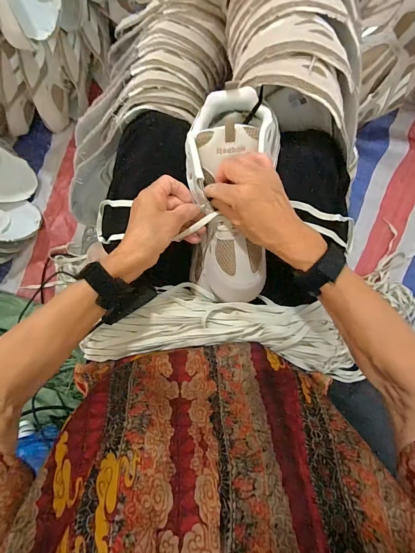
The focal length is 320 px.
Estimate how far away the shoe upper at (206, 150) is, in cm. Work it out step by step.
Endpoints: (232, 89), (232, 302)
True size ~ 27.5 cm
Apparent size = 302 - 89 = 213 px
Distance from the camera = focal length * true size / apparent size = 320 * 27.5 / 213 = 41.3 cm
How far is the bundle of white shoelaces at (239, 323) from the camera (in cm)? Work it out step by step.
Endpoints: (79, 348), (360, 371)
True size ~ 37.4 cm
Apparent size = sqrt((360 - 79)**2 + (371 - 348)**2) = 282 px
Distance from the camera = focal length * true size / apparent size = 320 * 37.4 / 282 = 42.4 cm
